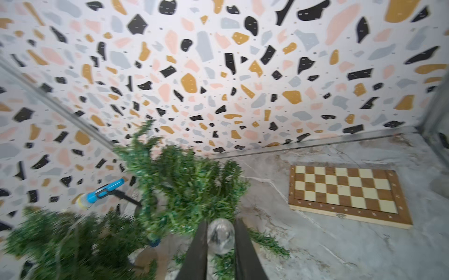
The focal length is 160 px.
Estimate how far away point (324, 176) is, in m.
0.45
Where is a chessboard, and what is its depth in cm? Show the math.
Pixel: (360, 194)
Edges: (347, 218), (356, 168)
Apparent span = sqrt((356 - 347)^2 + (218 - 168)^2) = 51 px
Actual span ≈ 12.8 cm
Distance from the camera = focal length * actual span / apparent span = 160 * 12.8 / 51 = 40.2 cm
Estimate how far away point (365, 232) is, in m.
0.37
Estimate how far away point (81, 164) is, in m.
0.71
